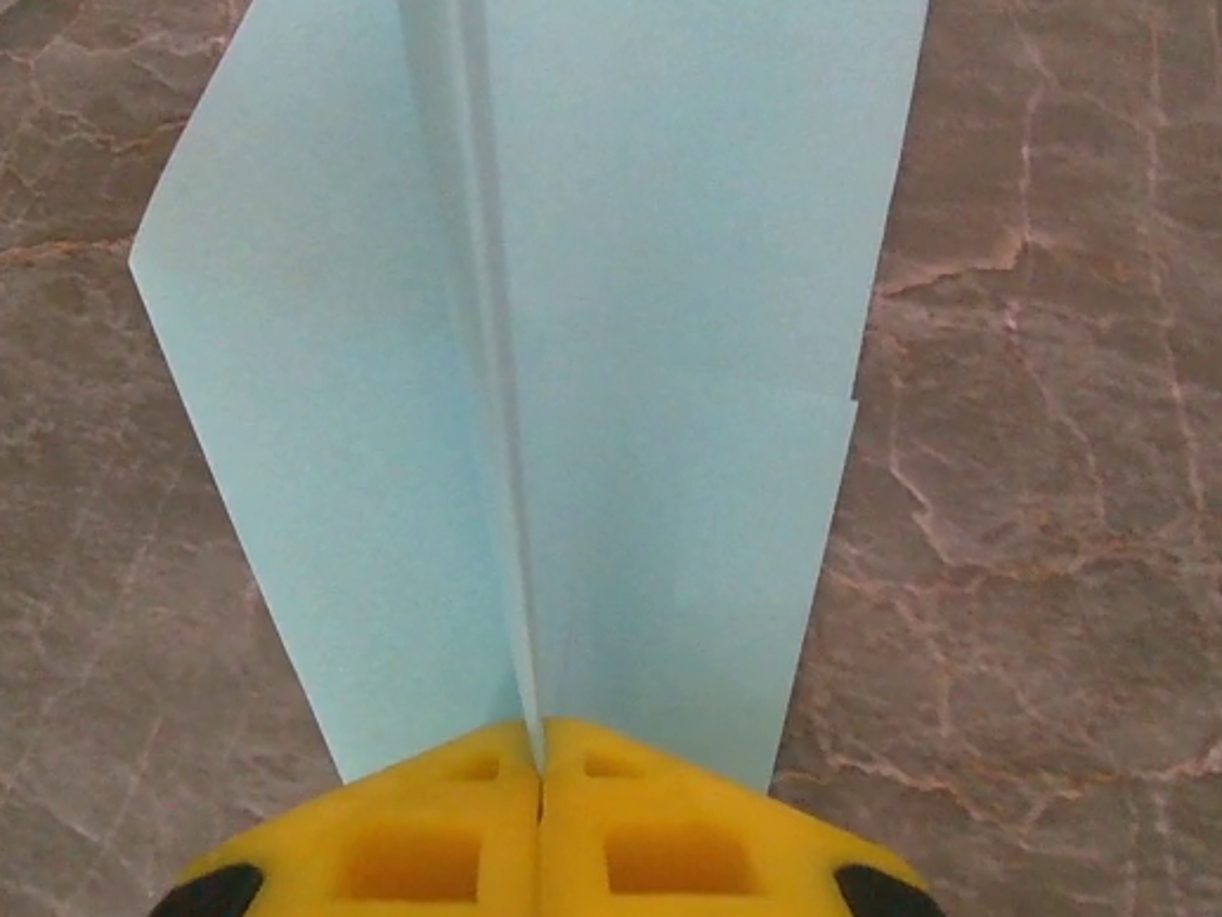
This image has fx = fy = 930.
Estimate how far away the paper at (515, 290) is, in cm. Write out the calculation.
Physical span ≈ 9.8 cm
Opposite edges: (144, 221), (855, 355)
Span in pixels = sqrt((855 - 144)^2 + (355 - 221)^2) = 724 px
Depth = focal length * physical span / span in pixels = 930 * 9.8 / 724 = 12.6 cm
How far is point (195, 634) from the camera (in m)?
0.110
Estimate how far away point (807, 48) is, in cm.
12.2
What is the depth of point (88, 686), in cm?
11.0
